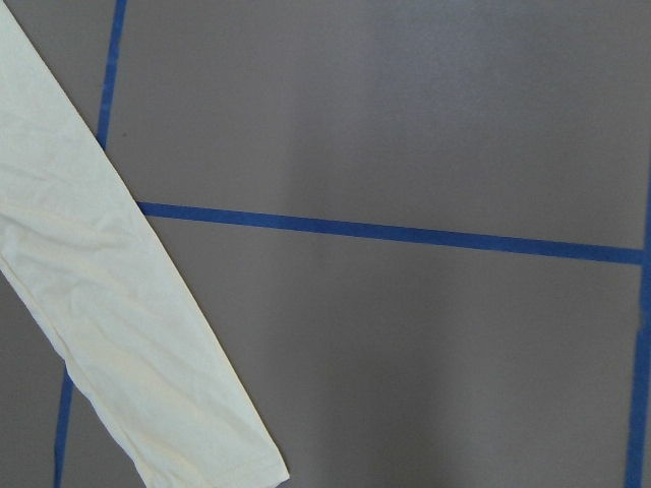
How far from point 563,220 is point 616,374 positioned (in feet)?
0.338

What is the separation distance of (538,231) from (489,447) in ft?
0.479

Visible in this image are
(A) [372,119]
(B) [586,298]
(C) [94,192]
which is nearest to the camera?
(B) [586,298]

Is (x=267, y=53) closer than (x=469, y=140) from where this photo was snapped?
No

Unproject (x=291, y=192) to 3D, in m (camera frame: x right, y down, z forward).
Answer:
(-0.026, -0.037, 0.344)

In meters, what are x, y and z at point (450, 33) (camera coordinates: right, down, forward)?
(0.087, -0.147, 0.330)

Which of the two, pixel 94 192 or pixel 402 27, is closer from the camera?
pixel 402 27

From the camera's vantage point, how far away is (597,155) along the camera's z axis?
30.7cm

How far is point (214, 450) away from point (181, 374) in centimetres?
6.0

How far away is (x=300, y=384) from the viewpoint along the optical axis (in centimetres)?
33.4

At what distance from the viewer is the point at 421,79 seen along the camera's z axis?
332mm

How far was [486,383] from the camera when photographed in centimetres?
31.1

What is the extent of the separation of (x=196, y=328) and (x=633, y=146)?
12.78 inches

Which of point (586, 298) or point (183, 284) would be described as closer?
point (586, 298)

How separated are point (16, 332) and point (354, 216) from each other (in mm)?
291

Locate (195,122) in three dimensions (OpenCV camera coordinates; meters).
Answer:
(-0.101, -0.093, 0.362)

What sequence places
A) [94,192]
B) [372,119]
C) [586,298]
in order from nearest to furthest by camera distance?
[586,298] → [372,119] → [94,192]

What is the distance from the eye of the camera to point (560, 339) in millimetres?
304

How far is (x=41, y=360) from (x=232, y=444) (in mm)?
172

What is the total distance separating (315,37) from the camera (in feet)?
1.144

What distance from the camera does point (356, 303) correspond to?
0.330 metres

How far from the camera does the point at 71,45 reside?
388mm

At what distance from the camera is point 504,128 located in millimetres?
319
